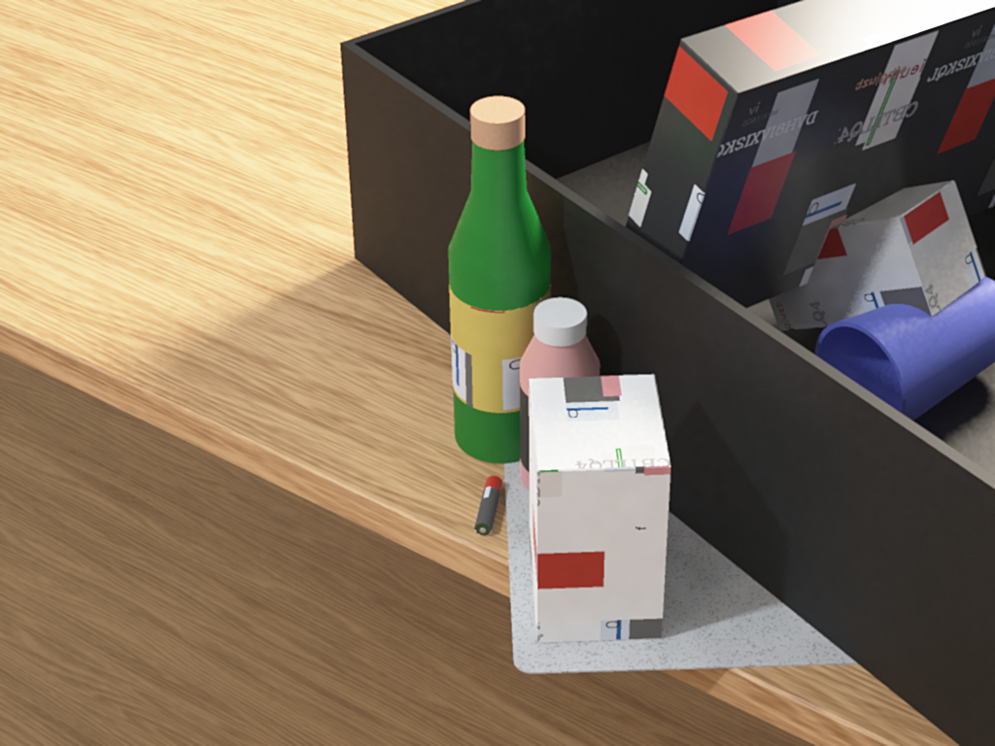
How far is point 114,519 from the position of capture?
7.744 feet

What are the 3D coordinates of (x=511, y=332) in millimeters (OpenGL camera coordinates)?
(8, 24, -1141)

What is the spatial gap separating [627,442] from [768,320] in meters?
0.324

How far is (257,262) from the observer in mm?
1384

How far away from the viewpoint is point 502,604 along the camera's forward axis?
2.233 m

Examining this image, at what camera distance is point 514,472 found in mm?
1194

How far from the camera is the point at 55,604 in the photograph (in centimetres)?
224.3

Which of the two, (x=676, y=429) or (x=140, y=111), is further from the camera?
(x=140, y=111)

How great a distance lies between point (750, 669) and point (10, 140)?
778 mm

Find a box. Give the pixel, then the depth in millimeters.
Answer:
(813,132), 1123 millimeters

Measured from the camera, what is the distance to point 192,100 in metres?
1.574

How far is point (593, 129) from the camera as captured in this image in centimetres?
146.0

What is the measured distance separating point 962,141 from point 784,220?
0.152 m

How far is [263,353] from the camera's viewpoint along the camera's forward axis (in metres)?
1.298

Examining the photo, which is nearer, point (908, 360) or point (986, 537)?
point (986, 537)

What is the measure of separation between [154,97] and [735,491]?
2.287ft

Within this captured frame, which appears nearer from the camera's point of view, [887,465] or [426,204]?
[887,465]

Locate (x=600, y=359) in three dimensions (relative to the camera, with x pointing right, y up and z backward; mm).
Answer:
(62, 8, -1162)
